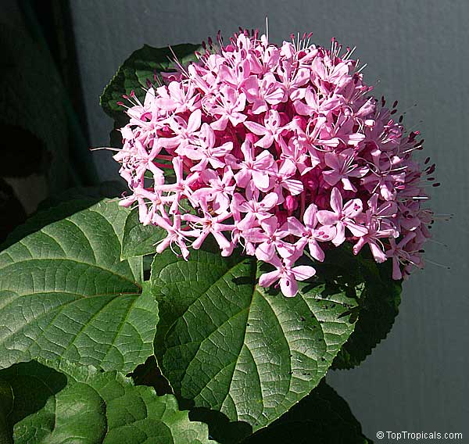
Question: How far from the camera would you say the individual pink flower located at (286, 275) is?
Answer: 339 mm

Question: From where the camera stands, is the surface at (69, 274) or the pink inflorescence dome closer?
Answer: The pink inflorescence dome

Question: What distance is the green leaf located at (243, 336) from the camera at?
Answer: 349 mm

Question: Depth reading at the surface at (180, 51)?
Answer: 451 mm

Question: Quick check: how far is the pink inflorescence dome located at (276, 159) from the surface at (227, 326)?
Answer: 69 mm

